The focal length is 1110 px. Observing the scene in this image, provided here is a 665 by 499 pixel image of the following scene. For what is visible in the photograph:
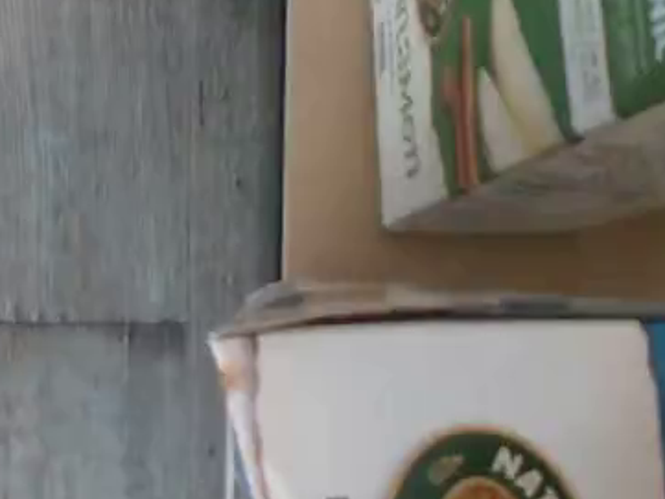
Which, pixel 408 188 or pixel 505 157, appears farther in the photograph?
pixel 408 188

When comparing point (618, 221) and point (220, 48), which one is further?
point (220, 48)

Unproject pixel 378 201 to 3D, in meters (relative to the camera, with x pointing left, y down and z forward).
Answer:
(-0.014, -0.015, 0.347)

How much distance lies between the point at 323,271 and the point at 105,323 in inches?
4.26

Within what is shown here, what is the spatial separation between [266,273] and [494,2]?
0.690 ft

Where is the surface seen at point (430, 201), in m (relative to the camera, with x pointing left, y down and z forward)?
(-0.025, -0.012, 0.288)

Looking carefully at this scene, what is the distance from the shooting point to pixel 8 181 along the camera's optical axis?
16.18 inches

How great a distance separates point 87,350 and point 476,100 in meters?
0.22

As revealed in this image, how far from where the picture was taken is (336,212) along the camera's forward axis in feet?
1.13

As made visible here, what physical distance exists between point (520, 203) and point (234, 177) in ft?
0.57

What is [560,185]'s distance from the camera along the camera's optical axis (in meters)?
0.24

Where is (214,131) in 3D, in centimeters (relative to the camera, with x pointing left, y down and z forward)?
(4.5, -4.6, 42.5)

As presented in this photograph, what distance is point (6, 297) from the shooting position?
0.41 m

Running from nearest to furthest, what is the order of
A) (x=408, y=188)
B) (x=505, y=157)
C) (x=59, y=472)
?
1. (x=505, y=157)
2. (x=408, y=188)
3. (x=59, y=472)

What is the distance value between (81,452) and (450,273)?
0.16m

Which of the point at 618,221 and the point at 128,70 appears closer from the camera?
the point at 618,221

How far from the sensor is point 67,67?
41.9cm

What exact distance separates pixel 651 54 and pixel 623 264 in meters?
0.19

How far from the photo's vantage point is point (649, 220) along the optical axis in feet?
1.16

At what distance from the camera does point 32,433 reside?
0.40 metres

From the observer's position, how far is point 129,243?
416 mm

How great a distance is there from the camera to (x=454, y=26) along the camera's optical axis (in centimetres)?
25.6

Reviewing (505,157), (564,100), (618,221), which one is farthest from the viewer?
(618,221)
